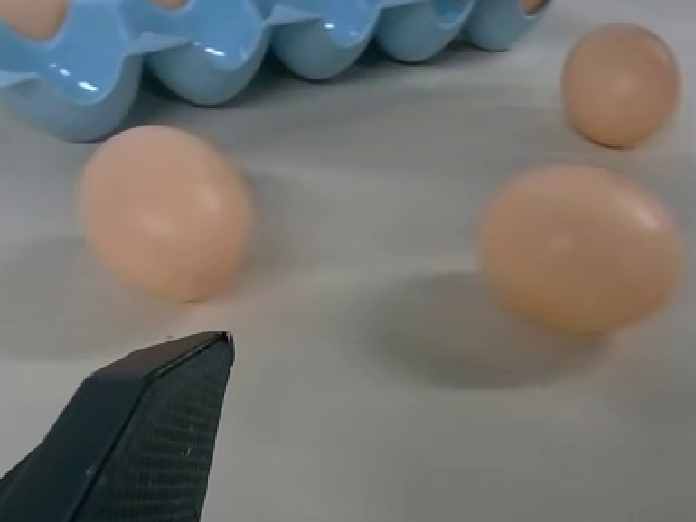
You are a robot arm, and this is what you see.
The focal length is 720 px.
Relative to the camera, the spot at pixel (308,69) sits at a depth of 0.282m.
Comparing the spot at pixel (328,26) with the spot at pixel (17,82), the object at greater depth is the spot at pixel (328,26).
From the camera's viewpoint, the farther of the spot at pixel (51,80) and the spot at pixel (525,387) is the spot at pixel (51,80).
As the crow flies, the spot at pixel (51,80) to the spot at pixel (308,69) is 0.091m.
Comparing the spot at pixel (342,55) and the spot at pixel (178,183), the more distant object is the spot at pixel (342,55).
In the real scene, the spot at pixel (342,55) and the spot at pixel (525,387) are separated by 0.158m, point to point.
